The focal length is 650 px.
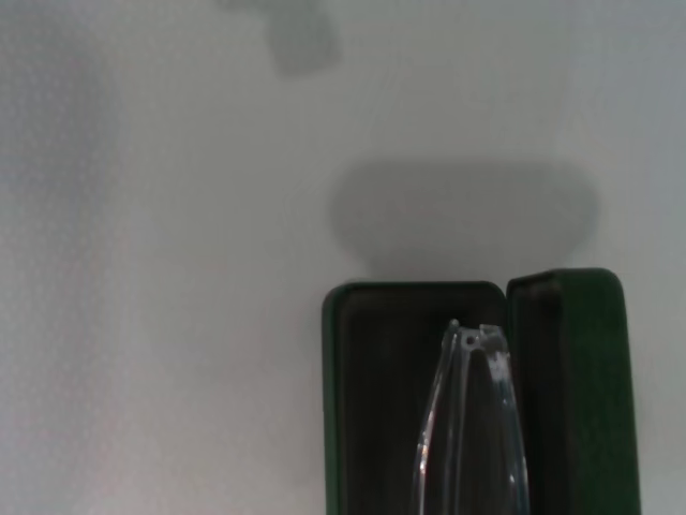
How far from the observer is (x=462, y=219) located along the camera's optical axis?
0.834ft

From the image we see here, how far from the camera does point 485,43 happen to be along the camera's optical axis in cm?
26.5

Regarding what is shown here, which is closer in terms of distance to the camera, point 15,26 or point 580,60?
point 15,26

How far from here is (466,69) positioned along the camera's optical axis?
262mm

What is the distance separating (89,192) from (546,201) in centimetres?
17.3

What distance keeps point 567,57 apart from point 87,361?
0.221 meters

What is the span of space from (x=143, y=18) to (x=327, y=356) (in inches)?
5.33

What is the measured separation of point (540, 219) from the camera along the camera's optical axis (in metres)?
0.263

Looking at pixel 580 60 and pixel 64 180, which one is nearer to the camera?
pixel 64 180

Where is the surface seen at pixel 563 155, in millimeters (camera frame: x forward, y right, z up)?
(269, 88, 43)

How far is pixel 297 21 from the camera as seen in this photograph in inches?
9.65

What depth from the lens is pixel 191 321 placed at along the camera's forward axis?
224 mm

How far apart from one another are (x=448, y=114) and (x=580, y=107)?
0.196 feet

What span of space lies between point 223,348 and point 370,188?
3.15 inches

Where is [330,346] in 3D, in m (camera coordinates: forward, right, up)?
(0.220, -0.007, -0.029)

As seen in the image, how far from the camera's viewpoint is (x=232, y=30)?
0.238 meters

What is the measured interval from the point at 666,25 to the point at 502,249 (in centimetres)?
13.3

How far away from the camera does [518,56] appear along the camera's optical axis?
0.269m

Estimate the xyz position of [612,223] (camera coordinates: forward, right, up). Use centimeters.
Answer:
(27.1, 10.9, 1.5)

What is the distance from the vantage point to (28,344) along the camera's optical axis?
0.685 feet
